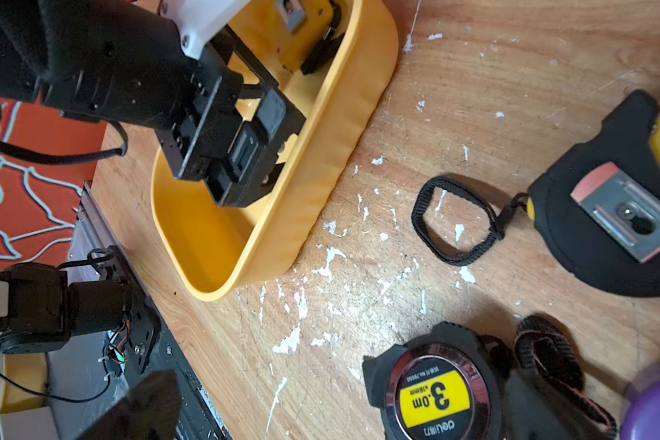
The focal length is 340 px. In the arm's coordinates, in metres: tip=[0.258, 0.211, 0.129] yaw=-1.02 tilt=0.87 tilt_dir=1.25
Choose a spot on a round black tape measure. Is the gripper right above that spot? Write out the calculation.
Round black tape measure: pixel (437, 401)
Spot straight below the gripper: (458, 336)
Error right in the picture ~ -0.008 m
Error up in the picture ~ -0.027 m
Picture right, in the arm's axes = (cos(yaw), sin(yaw)) = (cos(-1.02), sin(-1.02)) = (0.523, -0.852)
Picture up, in the arm's axes = (-sin(yaw), cos(yaw)) = (0.852, 0.523)
Move = error right * picture right + error up * picture up = -0.008 * (0.523, -0.852) + (-0.027) * (0.852, 0.523) = (-0.027, -0.007) m
Goal = tip + move = (0.258, 0.211) + (-0.027, -0.007) = (0.231, 0.204) m
Distance to move = sqrt((-0.027)**2 + (-0.007)**2) = 0.028 m
Lined up (within 0.02 m)? 0.028 >= 0.02, so no
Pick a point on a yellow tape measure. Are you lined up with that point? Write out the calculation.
Yellow tape measure: pixel (293, 20)
Spot straight below the gripper: (458, 336)
Error right in the picture ~ -0.093 m
Error up in the picture ~ 0.181 m
Picture right, in the arm's axes = (cos(yaw), sin(yaw)) = (cos(-1.02), sin(-1.02)) = (0.523, -0.852)
Picture up, in the arm's axes = (-sin(yaw), cos(yaw)) = (0.852, 0.523)
Move = error right * picture right + error up * picture up = -0.093 * (0.523, -0.852) + 0.181 * (0.852, 0.523) = (0.106, 0.174) m
Goal = tip + move = (0.258, 0.211) + (0.106, 0.174) = (0.364, 0.385) m
Distance to move = sqrt(0.106**2 + 0.174**2) = 0.204 m
Lined up (within 0.02 m)? 0.204 >= 0.02, so no
